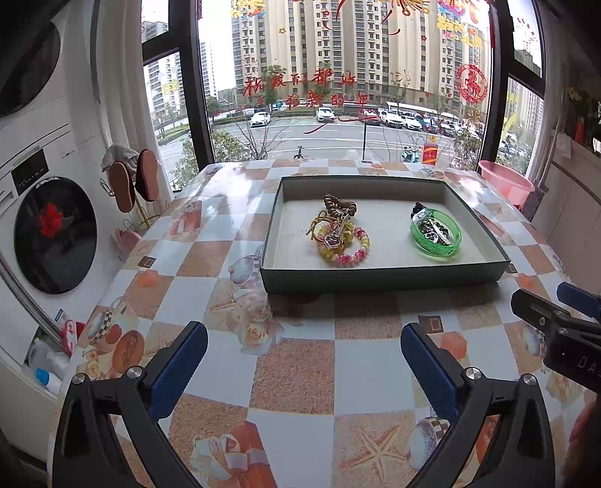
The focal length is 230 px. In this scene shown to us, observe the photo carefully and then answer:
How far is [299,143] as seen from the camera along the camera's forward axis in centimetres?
116.0

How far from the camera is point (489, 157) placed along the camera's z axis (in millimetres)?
1006

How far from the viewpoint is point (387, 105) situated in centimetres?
97.0

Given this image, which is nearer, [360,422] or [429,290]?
[360,422]

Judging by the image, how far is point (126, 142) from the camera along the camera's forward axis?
2.815 ft

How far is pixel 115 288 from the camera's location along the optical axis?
23.4 cm

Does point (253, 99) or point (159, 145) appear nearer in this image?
point (253, 99)

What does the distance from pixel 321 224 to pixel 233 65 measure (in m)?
1.129

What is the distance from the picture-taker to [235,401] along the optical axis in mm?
150

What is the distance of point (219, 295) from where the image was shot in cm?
23.0

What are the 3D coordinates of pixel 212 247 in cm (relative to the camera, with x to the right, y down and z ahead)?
(-12.0, -1.2, 28.9)

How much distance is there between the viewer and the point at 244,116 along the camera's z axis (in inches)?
41.25

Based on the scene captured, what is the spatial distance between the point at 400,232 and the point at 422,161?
1.179 m

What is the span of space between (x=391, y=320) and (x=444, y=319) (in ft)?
0.188

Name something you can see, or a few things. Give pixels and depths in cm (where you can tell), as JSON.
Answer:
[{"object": "shallow dark-green tray", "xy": [379, 280], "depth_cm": 20.9}, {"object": "washing machine", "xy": [53, 233]}, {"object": "slipper rack", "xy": [141, 210], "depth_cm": 101.8}, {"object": "green glass dish", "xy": [436, 235]}]

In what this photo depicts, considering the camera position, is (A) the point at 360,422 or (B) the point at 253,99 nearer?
(A) the point at 360,422

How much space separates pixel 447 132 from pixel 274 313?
56.03 inches

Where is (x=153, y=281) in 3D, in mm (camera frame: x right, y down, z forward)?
(-186, 31, 246)
